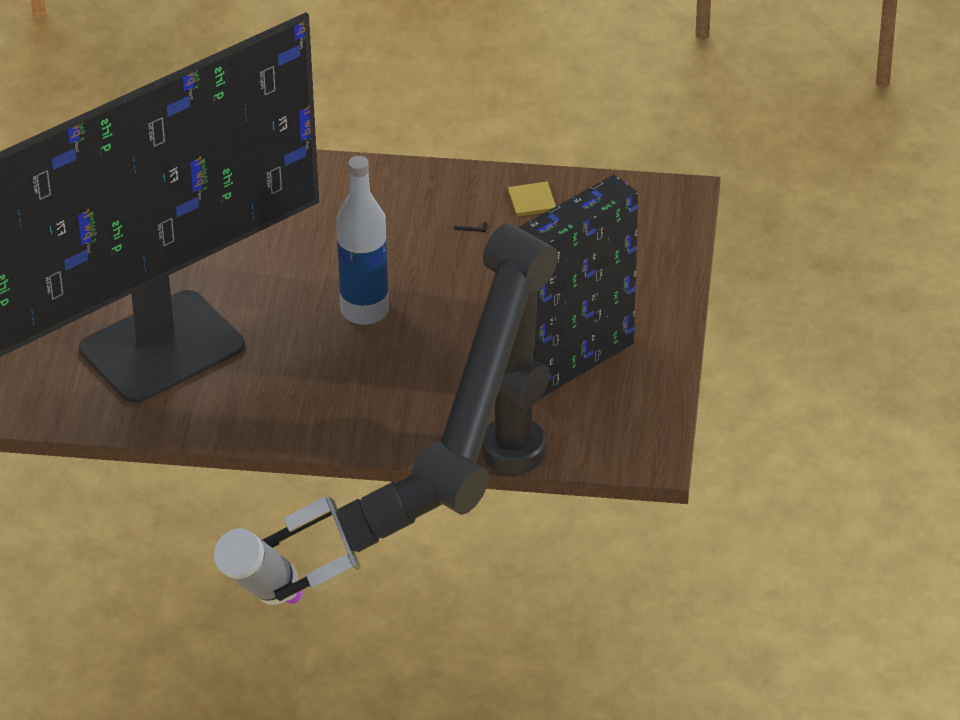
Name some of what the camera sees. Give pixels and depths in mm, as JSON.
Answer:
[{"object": "tile", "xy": [531, 198], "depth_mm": 5742}, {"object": "bottle", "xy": [255, 565], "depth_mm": 4816}]

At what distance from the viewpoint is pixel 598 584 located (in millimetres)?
6010

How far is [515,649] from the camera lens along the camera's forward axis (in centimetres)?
590.6

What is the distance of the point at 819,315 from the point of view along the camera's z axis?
6486 mm

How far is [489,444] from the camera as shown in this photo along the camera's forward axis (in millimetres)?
5299

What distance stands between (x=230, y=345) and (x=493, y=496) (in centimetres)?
82.5

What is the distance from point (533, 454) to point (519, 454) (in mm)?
21

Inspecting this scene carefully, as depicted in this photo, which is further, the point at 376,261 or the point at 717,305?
the point at 717,305

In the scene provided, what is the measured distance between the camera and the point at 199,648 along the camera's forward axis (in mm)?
5915

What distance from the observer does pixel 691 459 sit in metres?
5.323

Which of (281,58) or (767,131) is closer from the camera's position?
(281,58)

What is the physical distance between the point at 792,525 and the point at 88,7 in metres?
1.972

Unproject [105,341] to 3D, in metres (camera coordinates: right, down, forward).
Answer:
(-0.582, -0.029, 5.505)

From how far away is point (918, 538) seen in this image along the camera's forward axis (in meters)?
6.080

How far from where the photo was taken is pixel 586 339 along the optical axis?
17.754ft

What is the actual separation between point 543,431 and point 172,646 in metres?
0.930

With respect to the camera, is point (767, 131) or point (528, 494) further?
point (767, 131)

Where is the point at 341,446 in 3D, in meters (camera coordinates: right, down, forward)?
(-0.209, 0.131, 5.348)
